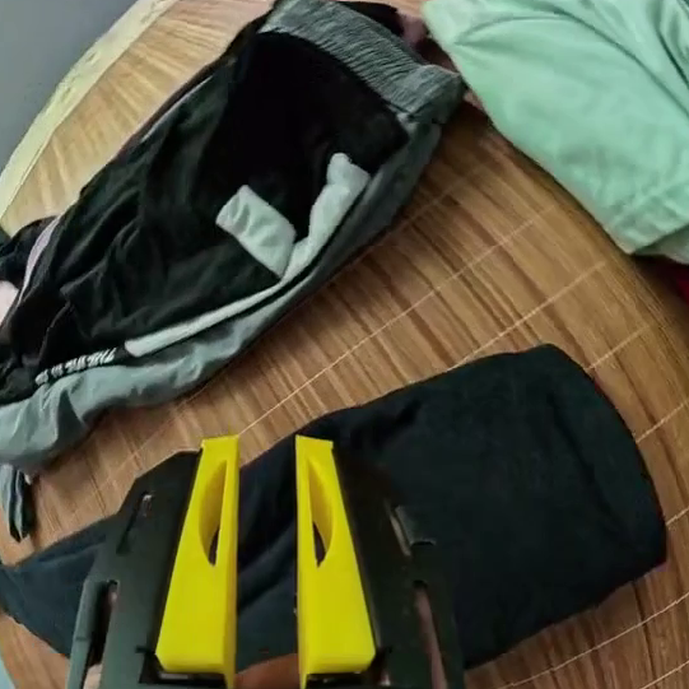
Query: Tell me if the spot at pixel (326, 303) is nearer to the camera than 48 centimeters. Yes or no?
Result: yes
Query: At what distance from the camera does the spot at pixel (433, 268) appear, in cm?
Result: 28.6 centimeters
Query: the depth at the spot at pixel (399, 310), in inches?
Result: 11.3 inches
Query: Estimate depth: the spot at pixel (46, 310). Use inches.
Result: 13.9 inches
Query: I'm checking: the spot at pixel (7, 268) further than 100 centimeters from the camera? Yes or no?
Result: no
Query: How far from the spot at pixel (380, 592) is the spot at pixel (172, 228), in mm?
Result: 360 millimeters
